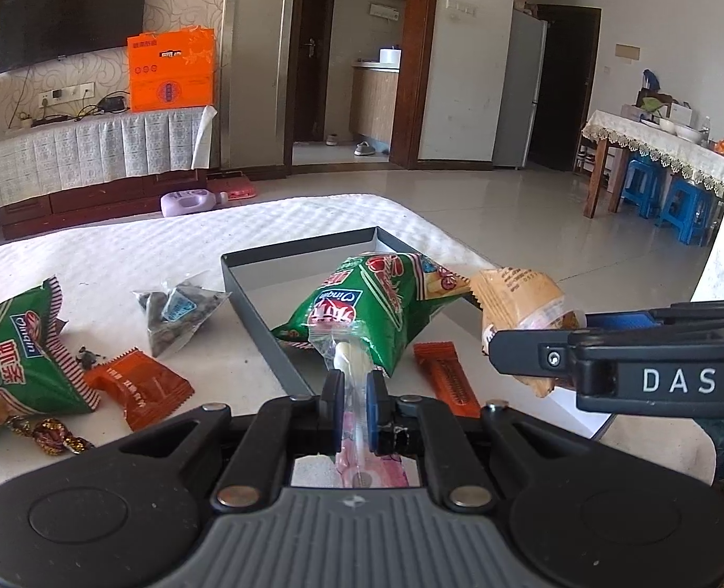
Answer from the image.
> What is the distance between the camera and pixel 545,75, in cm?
~369 cm
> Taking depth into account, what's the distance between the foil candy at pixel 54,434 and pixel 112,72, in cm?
~220 cm
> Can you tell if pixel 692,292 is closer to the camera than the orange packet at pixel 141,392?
no
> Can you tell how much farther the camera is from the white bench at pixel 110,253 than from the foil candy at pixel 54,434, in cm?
~23 cm
